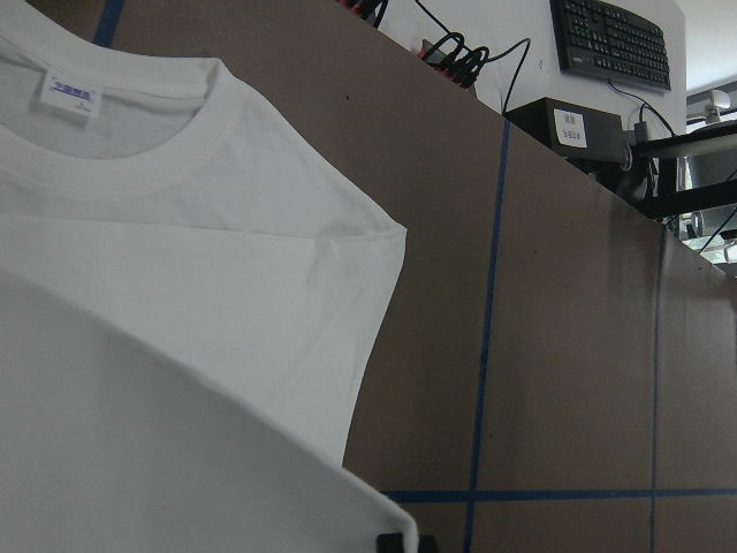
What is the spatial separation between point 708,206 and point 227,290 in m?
0.90

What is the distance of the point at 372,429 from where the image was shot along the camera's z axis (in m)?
0.44

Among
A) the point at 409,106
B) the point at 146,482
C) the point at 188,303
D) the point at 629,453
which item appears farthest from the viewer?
the point at 629,453

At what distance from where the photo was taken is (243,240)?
1.255 ft

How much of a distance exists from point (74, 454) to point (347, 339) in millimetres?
209

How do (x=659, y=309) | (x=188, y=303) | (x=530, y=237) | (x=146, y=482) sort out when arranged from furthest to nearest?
(x=659, y=309)
(x=530, y=237)
(x=188, y=303)
(x=146, y=482)

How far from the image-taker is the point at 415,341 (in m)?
0.48

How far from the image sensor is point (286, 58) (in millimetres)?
422

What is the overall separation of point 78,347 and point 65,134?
129 mm

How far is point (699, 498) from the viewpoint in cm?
86.4

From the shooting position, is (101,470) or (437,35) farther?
(437,35)

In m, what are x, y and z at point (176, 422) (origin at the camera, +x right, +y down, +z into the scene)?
(-0.093, 0.069, 0.259)

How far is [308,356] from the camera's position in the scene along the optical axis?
404mm

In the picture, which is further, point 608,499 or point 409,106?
point 608,499

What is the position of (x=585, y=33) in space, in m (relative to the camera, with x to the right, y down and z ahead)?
(0.385, -0.437, 0.952)

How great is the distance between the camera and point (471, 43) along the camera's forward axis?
750mm

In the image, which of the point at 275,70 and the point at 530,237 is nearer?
the point at 275,70

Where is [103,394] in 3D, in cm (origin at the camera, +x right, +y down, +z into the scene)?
(-13.7, 5.9, 27.6)

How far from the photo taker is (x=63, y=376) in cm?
27.5

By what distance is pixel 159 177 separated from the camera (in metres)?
0.35

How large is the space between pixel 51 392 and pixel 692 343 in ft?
3.13

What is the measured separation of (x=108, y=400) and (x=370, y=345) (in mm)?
215

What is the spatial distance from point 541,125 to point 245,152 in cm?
50.8
